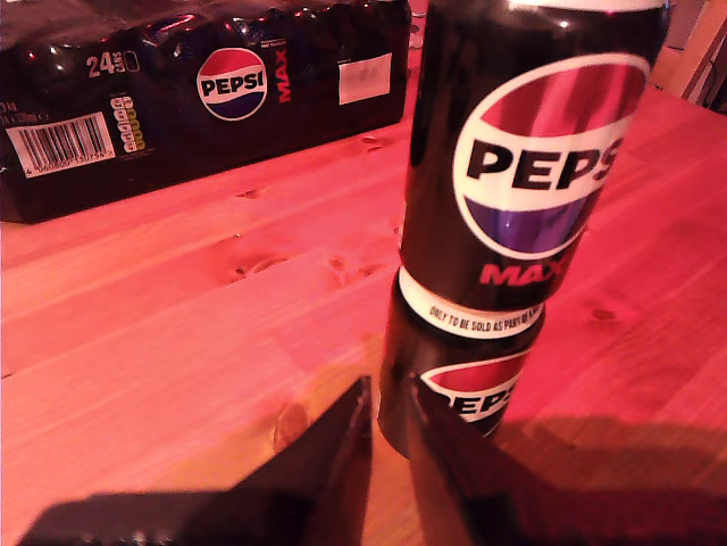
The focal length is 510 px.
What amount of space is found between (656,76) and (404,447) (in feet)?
2.440

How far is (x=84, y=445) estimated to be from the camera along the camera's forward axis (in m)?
0.258

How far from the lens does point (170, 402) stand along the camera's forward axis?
280 millimetres

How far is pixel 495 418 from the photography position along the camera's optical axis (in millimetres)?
226

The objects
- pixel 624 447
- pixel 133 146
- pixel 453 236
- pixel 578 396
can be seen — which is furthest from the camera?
pixel 133 146

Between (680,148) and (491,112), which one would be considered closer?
(491,112)

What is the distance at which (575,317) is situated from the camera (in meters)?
0.350

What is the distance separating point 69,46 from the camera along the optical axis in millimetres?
336

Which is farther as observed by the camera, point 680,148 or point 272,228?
point 680,148

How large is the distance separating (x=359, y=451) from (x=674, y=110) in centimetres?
67.9

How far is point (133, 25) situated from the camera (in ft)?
1.179

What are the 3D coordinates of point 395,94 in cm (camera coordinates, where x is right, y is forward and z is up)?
(2.5, 52.1, 18.6)

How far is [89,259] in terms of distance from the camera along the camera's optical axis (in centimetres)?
35.7

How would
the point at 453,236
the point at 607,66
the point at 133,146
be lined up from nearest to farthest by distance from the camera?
1. the point at 607,66
2. the point at 453,236
3. the point at 133,146

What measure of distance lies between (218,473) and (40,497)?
0.080 meters

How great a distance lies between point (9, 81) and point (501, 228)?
334mm

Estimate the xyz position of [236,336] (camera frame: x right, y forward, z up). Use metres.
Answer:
(-0.083, 0.317, -0.035)

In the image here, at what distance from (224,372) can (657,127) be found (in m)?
0.547

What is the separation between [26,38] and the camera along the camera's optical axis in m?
0.333

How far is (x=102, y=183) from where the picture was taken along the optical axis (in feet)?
1.284

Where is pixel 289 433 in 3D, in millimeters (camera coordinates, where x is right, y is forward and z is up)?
(-43, 271, -82)

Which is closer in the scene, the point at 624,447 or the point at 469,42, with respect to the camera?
the point at 469,42

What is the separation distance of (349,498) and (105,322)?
272mm
